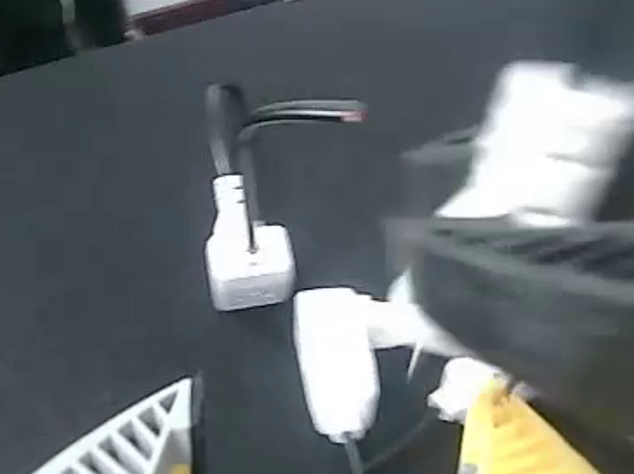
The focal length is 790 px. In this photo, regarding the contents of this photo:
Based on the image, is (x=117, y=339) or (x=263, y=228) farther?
(x=263, y=228)

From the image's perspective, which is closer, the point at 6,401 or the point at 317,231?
the point at 6,401

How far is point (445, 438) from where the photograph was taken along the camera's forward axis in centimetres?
30.1

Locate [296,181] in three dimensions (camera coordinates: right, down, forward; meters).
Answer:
(-0.011, -0.029, 0.408)

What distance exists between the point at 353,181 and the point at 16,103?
0.681 ft

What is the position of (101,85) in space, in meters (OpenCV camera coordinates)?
(-0.129, -0.091, 0.468)

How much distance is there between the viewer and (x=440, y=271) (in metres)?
0.110

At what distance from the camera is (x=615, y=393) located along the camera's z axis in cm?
9.1

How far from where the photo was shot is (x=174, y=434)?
0.111m

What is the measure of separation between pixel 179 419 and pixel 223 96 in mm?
362

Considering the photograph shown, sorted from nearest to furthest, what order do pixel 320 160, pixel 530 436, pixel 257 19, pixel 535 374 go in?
pixel 535 374 < pixel 530 436 < pixel 320 160 < pixel 257 19

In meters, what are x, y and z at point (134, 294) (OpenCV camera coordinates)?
(-0.082, 0.026, 0.349)

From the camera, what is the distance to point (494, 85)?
0.469 metres

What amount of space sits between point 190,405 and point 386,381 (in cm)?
21.1

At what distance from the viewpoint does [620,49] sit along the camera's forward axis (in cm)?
49.8

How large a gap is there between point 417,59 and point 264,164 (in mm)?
133

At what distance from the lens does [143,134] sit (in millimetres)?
434

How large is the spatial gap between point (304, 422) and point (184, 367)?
56 millimetres

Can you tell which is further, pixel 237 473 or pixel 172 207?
pixel 172 207

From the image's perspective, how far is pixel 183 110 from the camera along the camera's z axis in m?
0.451

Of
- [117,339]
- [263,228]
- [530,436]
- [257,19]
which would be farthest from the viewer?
[257,19]

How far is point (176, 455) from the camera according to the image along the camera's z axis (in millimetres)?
110

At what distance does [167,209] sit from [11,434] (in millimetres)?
139
